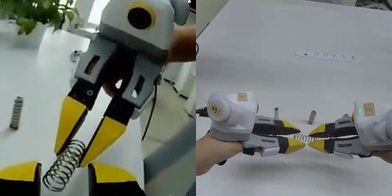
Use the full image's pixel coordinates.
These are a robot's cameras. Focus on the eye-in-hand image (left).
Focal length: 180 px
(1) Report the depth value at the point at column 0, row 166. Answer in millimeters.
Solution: 197 mm
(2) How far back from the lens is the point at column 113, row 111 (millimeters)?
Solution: 155 mm
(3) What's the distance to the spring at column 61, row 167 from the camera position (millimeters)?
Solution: 126 mm
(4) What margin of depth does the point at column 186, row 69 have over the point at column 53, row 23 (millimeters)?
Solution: 3663 mm
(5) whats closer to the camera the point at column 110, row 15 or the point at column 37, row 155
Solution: the point at column 110, row 15
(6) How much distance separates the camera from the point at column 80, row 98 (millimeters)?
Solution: 155 mm
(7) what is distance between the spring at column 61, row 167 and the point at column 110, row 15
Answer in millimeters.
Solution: 142 mm
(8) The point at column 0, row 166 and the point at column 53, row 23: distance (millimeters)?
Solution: 730 mm
